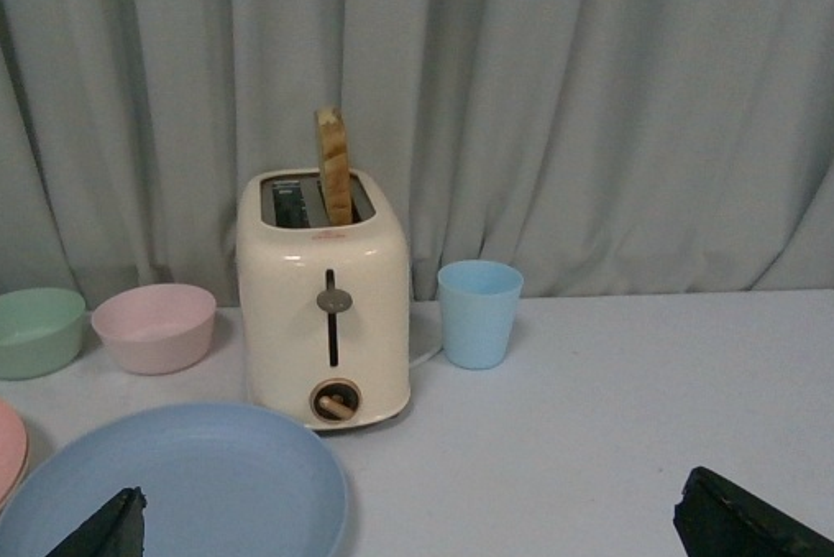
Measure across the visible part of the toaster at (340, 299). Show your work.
Actual size ~ 12.7 cm
Edge pixels: (240, 299), (409, 299)
Apparent size = 409 - 240 = 169 px
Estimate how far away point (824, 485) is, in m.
0.477
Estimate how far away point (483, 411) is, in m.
0.558
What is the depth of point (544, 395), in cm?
57.8
